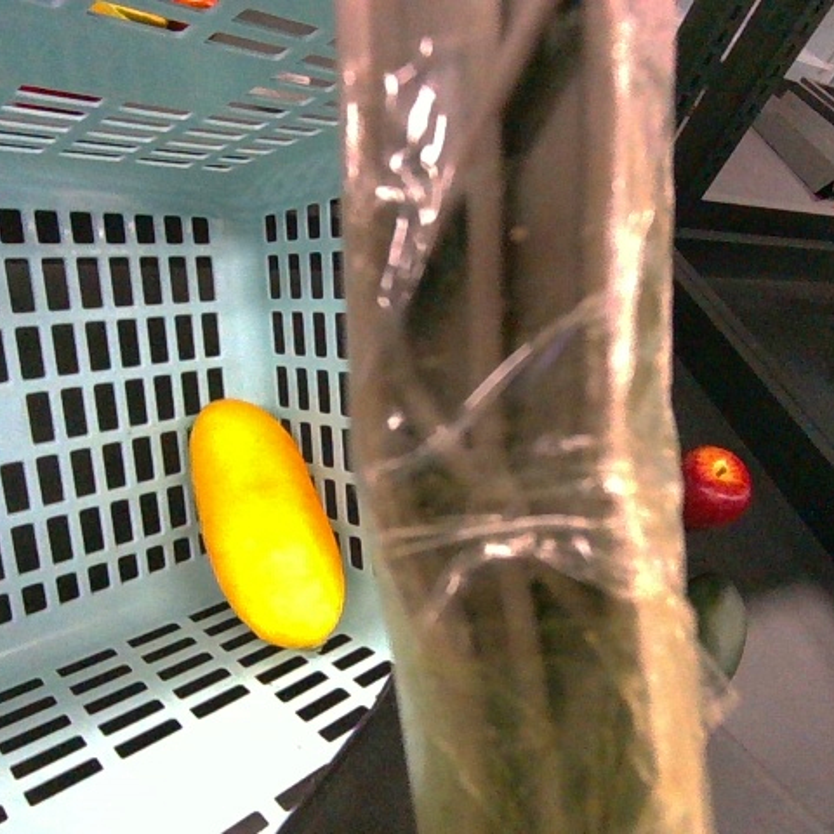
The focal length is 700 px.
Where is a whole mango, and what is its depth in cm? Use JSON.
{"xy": [268, 520], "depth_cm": 31.0}
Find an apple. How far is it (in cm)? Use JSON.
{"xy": [718, 483], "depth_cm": 67.3}
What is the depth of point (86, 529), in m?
0.315
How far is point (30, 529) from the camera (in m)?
0.298
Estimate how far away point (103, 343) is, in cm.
30.7
